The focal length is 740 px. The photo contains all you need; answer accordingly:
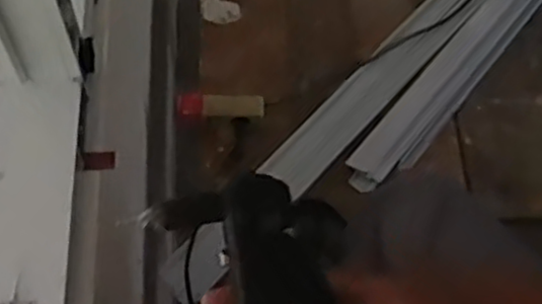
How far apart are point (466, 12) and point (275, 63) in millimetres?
413

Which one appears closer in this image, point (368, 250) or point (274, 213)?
point (274, 213)

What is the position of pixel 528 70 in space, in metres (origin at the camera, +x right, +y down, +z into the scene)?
(0.493, -0.158, 1.430)

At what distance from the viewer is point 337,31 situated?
1.401 metres

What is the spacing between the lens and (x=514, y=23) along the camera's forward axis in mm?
1470

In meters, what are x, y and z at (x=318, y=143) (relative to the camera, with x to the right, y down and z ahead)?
(0.086, -0.016, 1.346)

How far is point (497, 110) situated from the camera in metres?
1.379

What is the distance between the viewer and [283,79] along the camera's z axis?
136.5cm

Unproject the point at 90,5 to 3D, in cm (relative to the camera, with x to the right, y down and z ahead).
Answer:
(-21.6, -17.5, 86.5)

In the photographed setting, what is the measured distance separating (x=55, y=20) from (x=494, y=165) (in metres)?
0.906

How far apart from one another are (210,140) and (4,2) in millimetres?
716

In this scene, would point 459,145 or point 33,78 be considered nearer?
point 33,78

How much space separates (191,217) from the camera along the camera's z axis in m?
0.412

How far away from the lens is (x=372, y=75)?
1354 millimetres

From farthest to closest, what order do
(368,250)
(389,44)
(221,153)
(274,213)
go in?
(389,44) → (221,153) → (368,250) → (274,213)

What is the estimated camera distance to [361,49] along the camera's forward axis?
1392mm

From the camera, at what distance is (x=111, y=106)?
4.260 feet

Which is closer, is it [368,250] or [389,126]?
[368,250]

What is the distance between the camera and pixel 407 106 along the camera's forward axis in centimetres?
133.8

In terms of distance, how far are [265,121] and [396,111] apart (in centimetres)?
24.0

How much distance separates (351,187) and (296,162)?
0.392 ft

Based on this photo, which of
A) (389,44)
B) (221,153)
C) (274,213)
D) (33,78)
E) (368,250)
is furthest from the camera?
(389,44)

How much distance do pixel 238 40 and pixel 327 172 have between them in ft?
0.984
